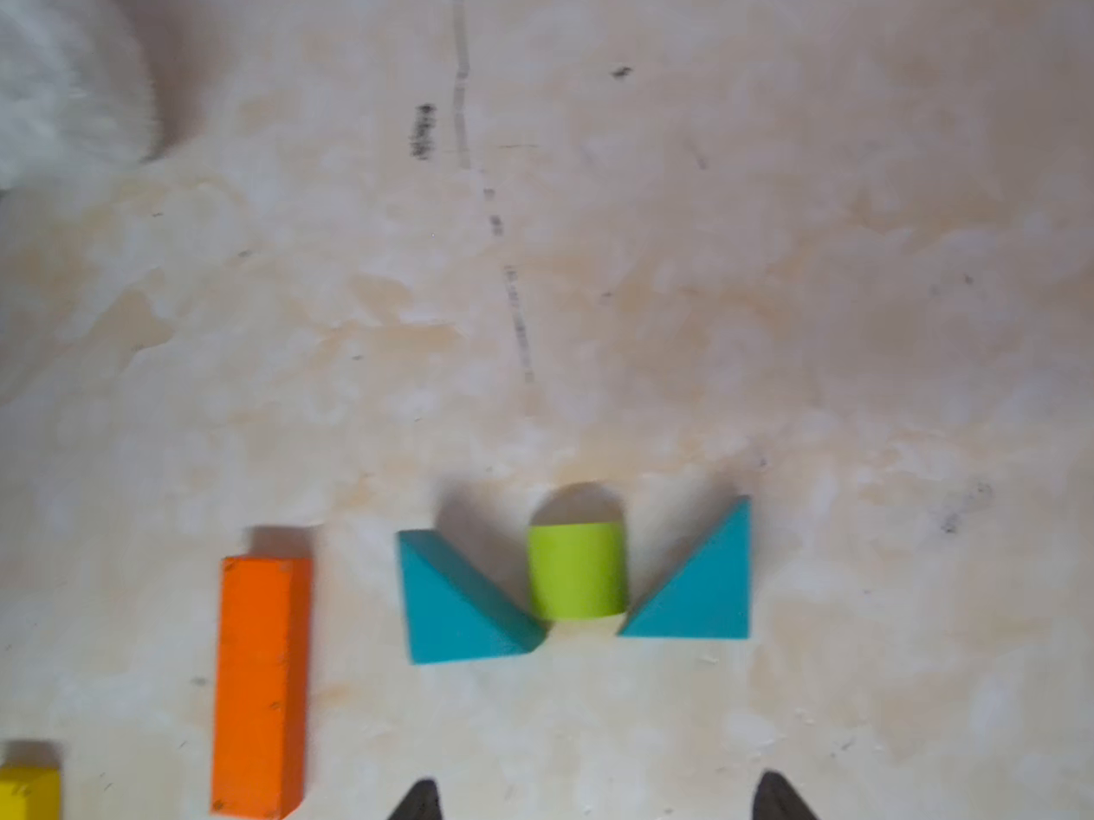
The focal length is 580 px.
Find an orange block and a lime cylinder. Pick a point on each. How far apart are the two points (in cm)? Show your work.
Orange block: pixel (265, 587), depth ≈ 21.8 cm
Lime cylinder: pixel (577, 554), depth ≈ 19.5 cm
Offset in the image plane ≈ 11.8 cm
Depth offset = 21.8 − 19.5 = 2.3 cm
Straight-line distance = √(offset in the image plane² + depth offset²) = √(11.8² + 2.3²) = 12.0 cm
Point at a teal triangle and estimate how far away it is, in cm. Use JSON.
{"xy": [698, 609], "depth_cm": 18.3}
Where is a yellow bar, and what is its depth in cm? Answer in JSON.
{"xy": [11, 807], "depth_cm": 23.1}
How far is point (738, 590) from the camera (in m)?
0.18
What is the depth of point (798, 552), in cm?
20.2
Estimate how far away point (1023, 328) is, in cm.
19.5
